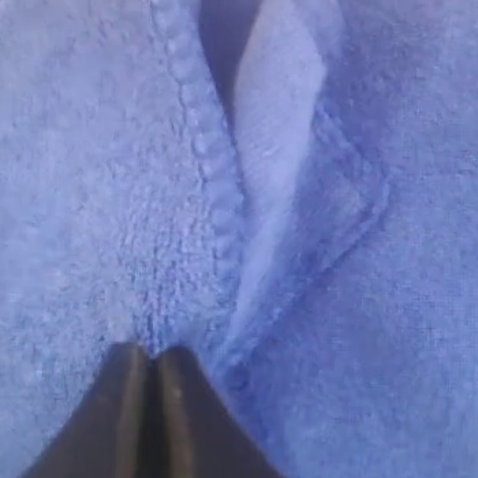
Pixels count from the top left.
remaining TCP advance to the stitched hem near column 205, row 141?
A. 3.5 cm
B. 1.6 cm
A. 3.5 cm
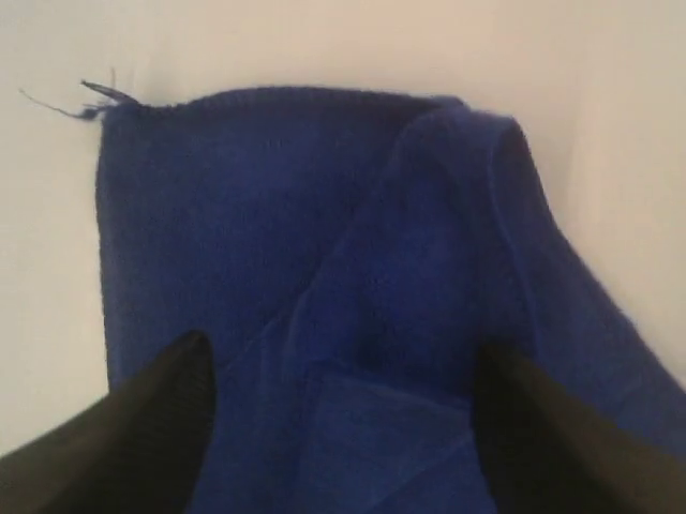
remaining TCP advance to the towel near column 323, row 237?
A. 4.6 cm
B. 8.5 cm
B. 8.5 cm
